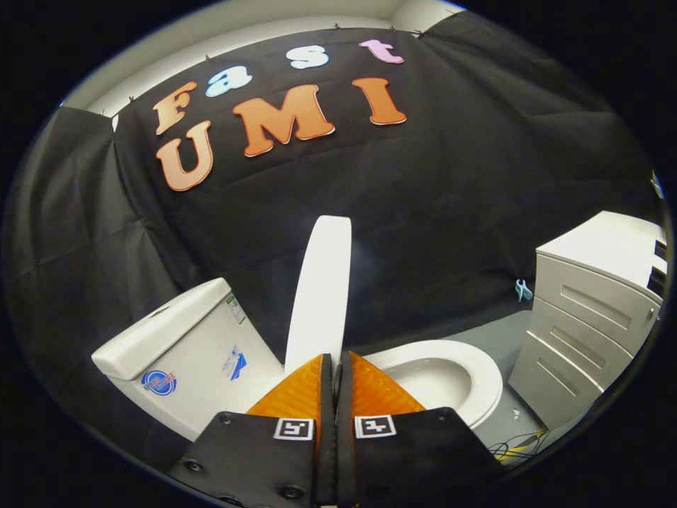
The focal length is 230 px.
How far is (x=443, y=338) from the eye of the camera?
1151 mm

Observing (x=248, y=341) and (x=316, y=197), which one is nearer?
(x=248, y=341)

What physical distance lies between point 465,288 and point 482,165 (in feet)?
2.580

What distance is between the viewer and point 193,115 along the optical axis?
80.4 centimetres

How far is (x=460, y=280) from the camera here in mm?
1122

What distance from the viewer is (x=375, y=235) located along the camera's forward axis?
1.048 metres

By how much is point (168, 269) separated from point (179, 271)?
0.075 meters

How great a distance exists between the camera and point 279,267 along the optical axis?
1118mm

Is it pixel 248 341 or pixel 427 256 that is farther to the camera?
pixel 427 256

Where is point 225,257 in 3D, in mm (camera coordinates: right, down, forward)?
(-598, 17, 1098)

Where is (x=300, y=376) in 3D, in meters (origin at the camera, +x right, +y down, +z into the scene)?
(-0.022, 0.080, 0.111)

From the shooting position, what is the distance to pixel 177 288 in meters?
1.013

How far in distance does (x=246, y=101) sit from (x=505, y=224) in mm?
1577

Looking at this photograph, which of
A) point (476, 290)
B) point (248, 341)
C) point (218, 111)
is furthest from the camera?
point (476, 290)

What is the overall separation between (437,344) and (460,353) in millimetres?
83

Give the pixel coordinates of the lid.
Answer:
(320, 289)

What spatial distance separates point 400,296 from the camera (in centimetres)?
115.1

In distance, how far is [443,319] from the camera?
119.7 cm
